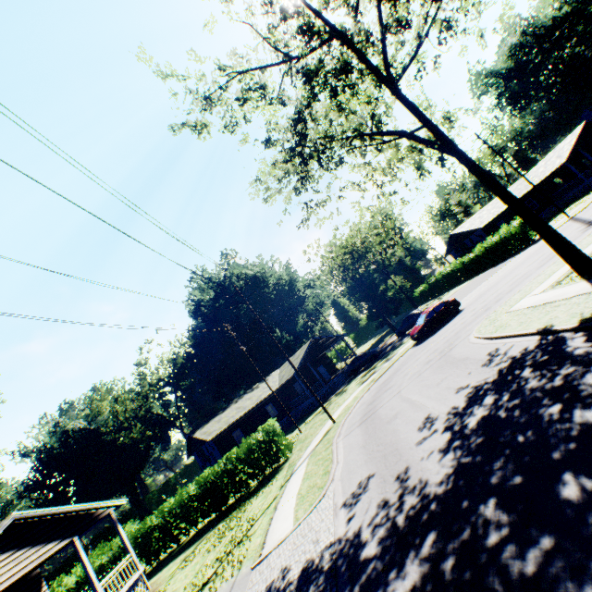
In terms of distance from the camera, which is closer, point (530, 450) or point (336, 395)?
point (530, 450)

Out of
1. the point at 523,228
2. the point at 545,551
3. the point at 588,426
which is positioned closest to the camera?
the point at 545,551

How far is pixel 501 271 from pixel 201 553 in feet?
100

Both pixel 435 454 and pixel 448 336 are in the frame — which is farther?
pixel 448 336

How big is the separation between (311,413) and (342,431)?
16641mm

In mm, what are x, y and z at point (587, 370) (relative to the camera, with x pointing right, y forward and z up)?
(6694, 6789, -1708)

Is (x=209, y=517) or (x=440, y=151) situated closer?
(x=440, y=151)

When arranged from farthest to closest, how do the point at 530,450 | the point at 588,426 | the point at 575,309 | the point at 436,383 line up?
1. the point at 436,383
2. the point at 575,309
3. the point at 530,450
4. the point at 588,426

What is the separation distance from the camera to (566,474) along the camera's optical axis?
191 inches

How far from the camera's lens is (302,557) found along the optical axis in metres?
8.05

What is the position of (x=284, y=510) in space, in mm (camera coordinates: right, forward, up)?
(-468, 11977, -8664)

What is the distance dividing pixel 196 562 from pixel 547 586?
52.7ft

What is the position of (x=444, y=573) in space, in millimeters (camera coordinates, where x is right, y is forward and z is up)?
(2404, 4793, -4501)

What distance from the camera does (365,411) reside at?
17188mm

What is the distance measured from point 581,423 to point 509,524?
245cm

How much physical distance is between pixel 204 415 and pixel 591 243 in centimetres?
7773

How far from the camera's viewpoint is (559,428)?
5832mm

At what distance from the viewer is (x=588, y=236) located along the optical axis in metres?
16.6

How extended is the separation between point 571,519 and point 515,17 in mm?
105585

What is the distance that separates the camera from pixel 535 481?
203 inches

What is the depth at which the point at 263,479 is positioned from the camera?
65.3ft

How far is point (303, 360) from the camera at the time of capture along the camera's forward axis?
119ft

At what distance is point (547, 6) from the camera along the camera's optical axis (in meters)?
58.1
